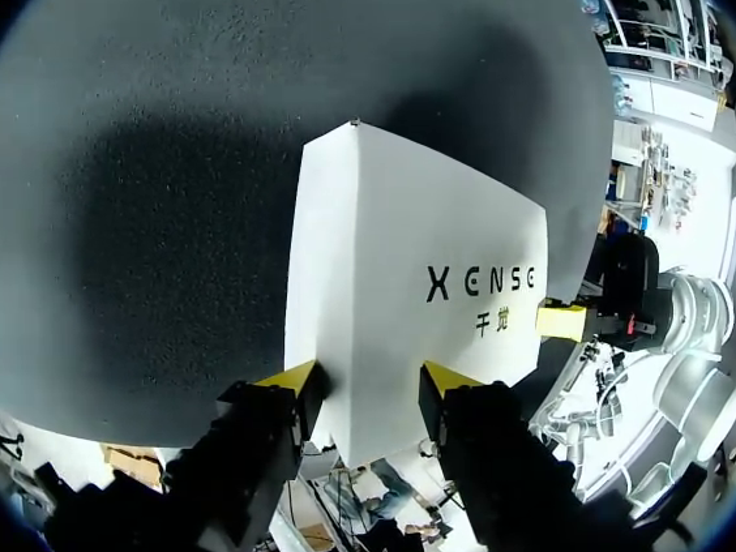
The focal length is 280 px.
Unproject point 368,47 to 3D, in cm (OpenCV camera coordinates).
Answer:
(0.0, -12.5, 11.3)

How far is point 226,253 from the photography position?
0.123 metres

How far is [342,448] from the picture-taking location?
10.6cm

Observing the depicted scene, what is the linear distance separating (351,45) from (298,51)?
0.030 meters

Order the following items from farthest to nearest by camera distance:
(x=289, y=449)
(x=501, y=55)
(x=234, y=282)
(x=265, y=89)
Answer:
(x=501, y=55) → (x=234, y=282) → (x=265, y=89) → (x=289, y=449)

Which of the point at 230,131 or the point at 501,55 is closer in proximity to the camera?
the point at 230,131

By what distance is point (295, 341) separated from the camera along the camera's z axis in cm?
12.7

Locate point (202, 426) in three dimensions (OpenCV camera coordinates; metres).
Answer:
(-0.117, 0.108, 0.149)

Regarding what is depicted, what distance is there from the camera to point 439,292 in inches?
4.92

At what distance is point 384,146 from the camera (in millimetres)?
98

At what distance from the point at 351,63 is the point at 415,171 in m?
0.074

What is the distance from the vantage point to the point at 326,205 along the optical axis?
0.343ft

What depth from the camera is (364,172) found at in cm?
9.5

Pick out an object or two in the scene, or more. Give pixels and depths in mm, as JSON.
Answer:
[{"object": "box", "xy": [406, 244], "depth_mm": 110}]

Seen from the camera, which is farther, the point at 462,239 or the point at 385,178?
the point at 462,239

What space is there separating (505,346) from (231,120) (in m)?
0.219

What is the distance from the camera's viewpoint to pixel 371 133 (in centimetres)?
9.5

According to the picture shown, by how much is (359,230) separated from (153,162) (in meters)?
0.099
